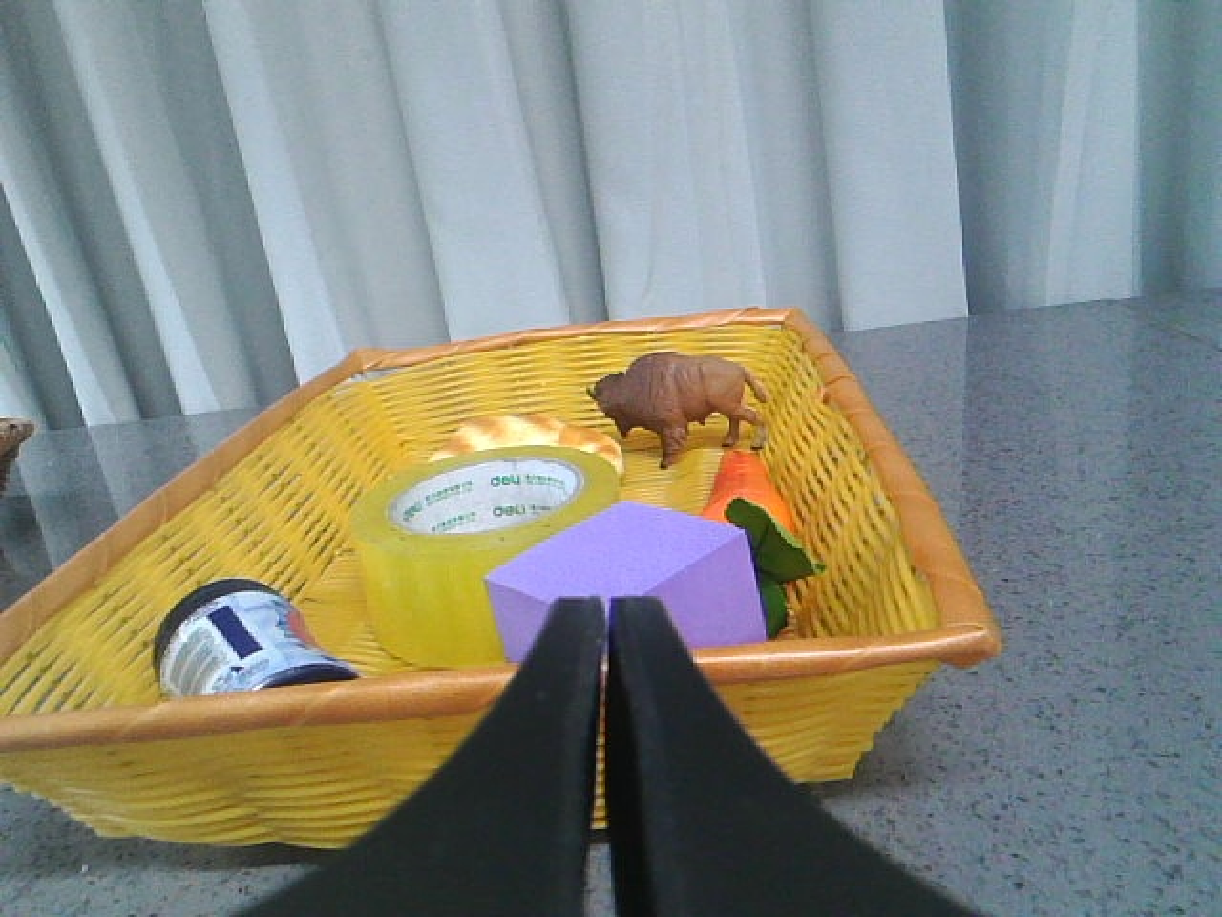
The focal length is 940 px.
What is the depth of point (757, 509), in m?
0.281
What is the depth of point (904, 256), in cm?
71.8
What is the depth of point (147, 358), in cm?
80.1
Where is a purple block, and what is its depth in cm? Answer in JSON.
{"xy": [623, 575], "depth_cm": 26.1}
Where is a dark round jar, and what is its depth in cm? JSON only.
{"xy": [243, 640], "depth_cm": 27.2}
